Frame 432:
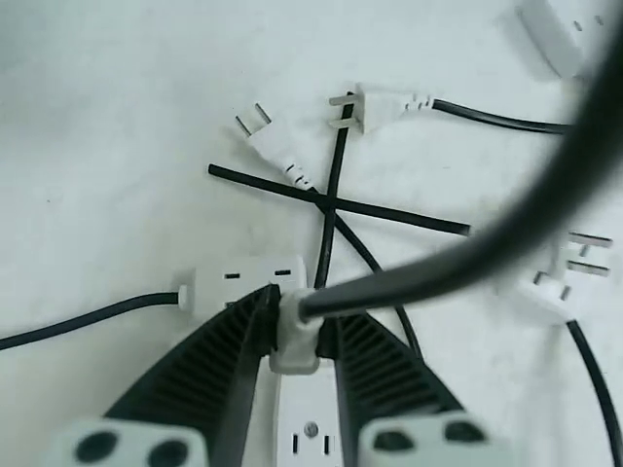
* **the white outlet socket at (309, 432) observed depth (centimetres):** 18
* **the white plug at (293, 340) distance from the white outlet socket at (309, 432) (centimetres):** 7
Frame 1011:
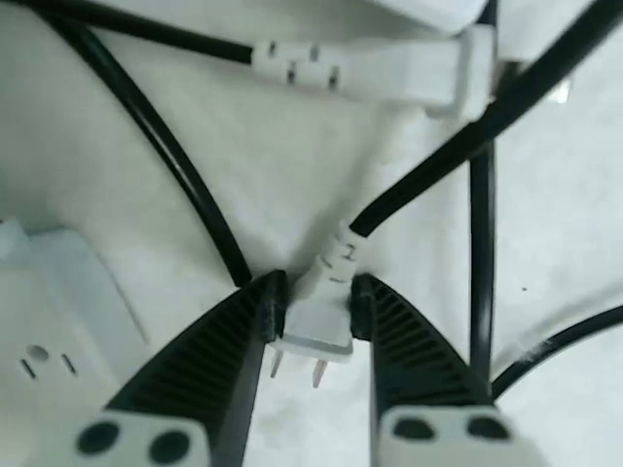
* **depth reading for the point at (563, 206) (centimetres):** 10
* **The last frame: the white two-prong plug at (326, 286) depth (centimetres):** 11
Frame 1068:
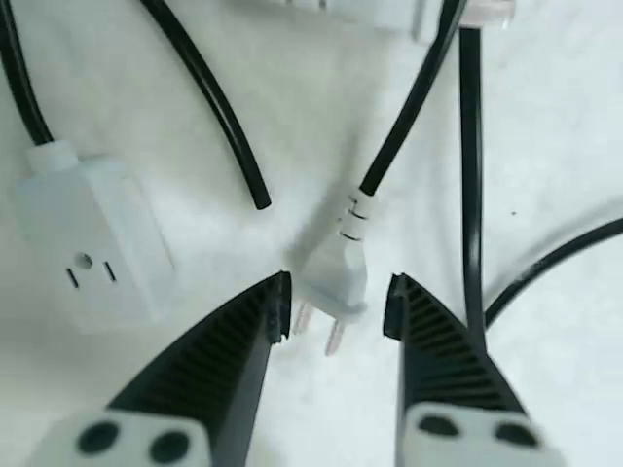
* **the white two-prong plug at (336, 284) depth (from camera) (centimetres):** 14
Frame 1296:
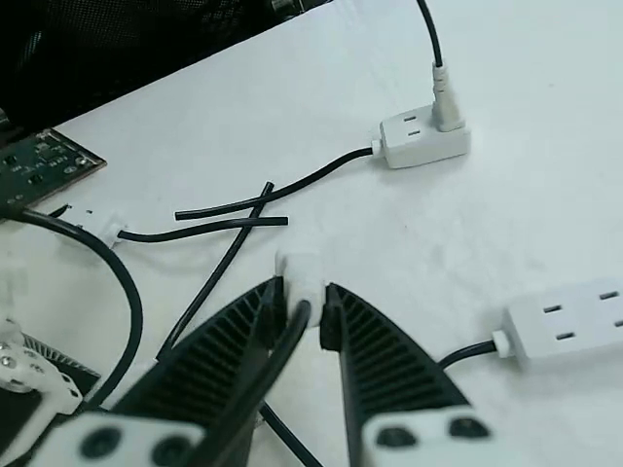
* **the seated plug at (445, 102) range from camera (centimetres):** 24
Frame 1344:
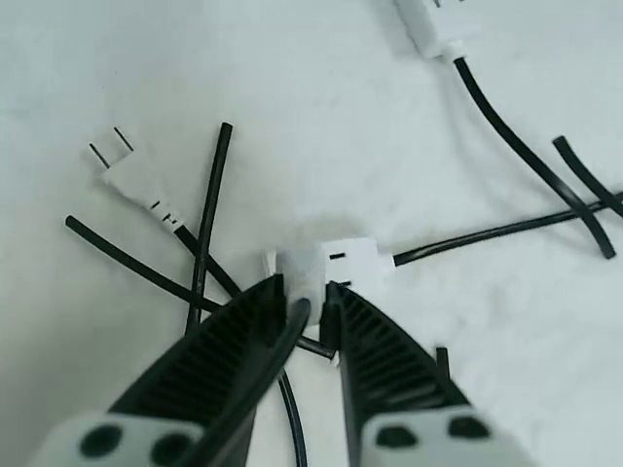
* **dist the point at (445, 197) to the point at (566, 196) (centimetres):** 6
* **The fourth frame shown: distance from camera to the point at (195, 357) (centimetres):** 10
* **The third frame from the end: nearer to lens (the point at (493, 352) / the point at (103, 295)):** point at (103, 295)
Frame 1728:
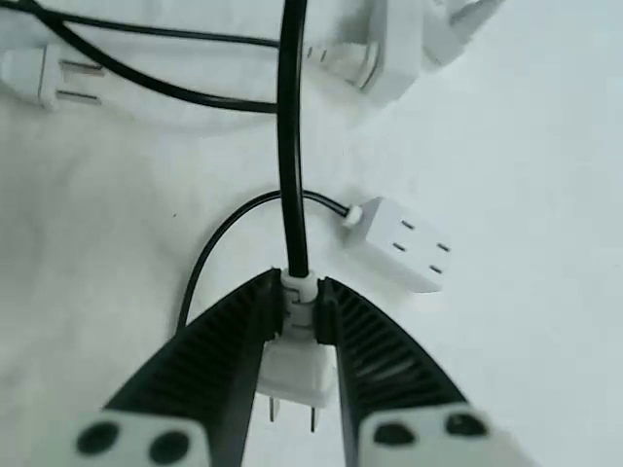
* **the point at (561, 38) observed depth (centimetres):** 31
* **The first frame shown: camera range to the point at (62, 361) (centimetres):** 19
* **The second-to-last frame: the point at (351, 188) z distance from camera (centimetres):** 20
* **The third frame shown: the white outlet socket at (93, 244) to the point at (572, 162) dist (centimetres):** 13
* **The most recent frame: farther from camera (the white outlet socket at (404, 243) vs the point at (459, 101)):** point at (459, 101)
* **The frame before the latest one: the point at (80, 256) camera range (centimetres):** 19
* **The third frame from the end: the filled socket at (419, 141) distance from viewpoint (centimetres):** 25
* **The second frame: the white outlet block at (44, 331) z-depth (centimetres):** 11
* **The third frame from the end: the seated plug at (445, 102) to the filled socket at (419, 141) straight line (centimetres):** 3
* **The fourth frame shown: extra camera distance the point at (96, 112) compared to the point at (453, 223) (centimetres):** 15
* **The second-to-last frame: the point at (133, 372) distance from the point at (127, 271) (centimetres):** 4
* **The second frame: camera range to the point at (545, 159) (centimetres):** 9
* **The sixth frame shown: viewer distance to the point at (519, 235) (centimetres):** 26
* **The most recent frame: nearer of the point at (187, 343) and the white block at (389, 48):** point at (187, 343)
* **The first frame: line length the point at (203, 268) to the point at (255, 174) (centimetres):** 6
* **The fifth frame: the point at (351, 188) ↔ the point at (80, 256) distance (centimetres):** 12
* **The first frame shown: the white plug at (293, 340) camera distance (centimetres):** 12
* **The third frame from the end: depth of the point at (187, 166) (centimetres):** 32
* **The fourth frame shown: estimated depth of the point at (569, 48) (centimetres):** 28
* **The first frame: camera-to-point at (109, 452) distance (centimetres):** 7
